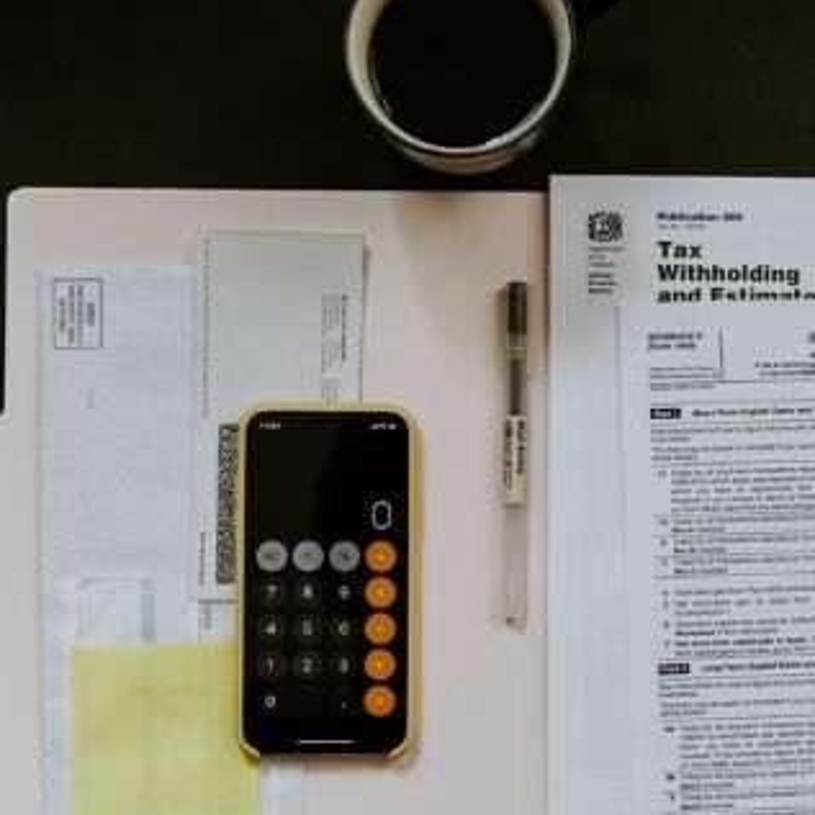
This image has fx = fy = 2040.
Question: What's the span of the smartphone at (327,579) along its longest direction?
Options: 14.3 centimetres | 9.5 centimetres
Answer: 14.3 centimetres

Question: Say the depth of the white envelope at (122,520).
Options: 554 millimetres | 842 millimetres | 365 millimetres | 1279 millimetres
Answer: 842 millimetres

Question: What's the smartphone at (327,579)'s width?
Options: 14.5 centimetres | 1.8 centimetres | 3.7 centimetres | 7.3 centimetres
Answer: 7.3 centimetres

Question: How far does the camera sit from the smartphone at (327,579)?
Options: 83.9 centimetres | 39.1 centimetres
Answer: 83.9 centimetres

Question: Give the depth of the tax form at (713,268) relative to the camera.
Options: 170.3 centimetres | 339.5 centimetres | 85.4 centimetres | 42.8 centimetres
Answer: 85.4 centimetres

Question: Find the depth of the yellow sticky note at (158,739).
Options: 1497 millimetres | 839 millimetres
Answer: 839 millimetres

